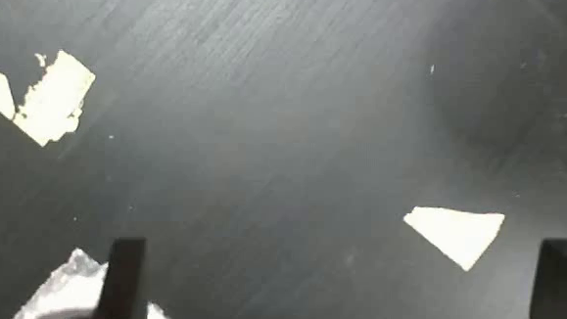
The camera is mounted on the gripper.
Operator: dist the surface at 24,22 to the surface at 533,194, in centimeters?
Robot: I'd say 30.9 cm.
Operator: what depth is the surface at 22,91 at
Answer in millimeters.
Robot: 383 mm, roughly.
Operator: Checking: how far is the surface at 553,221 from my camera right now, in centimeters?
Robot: Roughly 44.6 cm from the viewpoint.
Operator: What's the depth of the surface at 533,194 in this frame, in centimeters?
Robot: I'd say 44.3 cm.
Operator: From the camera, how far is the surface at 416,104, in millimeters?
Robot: Close to 429 mm.
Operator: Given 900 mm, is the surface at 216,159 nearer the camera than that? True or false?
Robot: True
